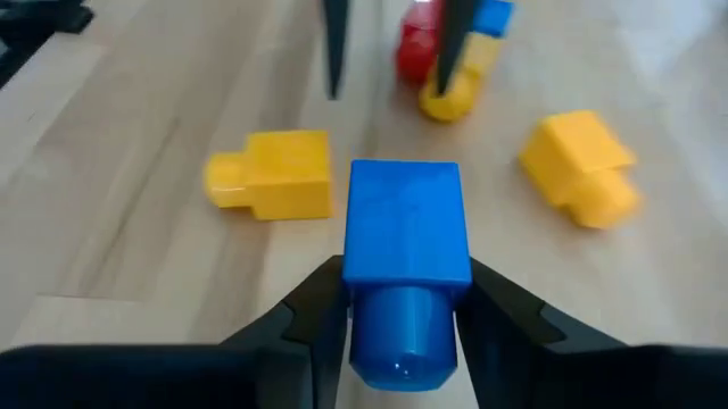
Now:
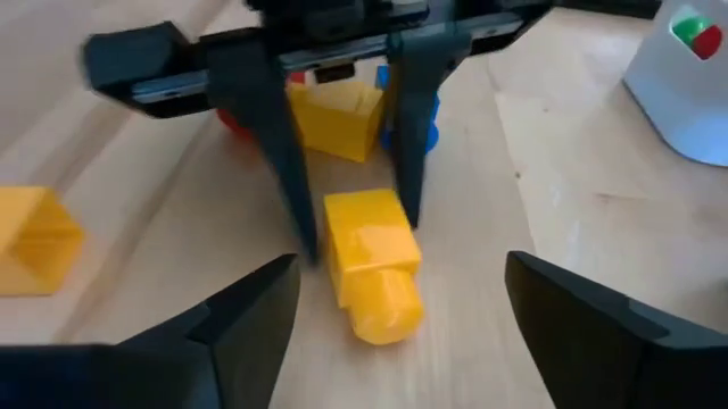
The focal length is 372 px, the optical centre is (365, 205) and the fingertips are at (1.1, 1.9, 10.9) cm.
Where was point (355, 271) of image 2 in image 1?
[589, 172]
